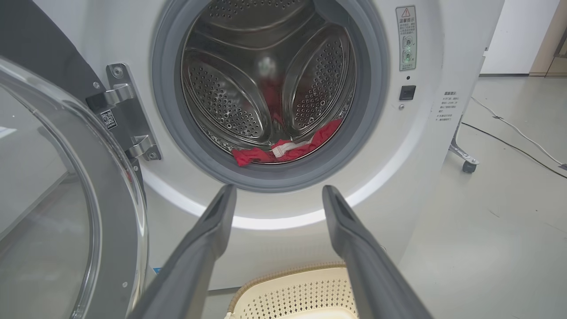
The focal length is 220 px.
Distance of the spot at (150, 69) from the lens in m? -> 0.263m
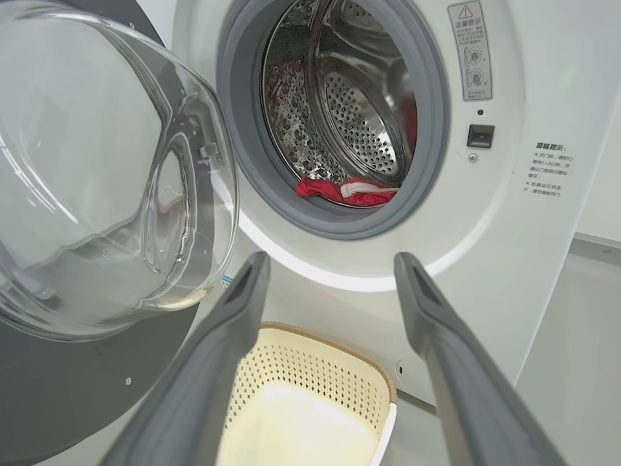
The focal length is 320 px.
Distance of the spot at (135, 255) from the lens in m? -> 0.244m
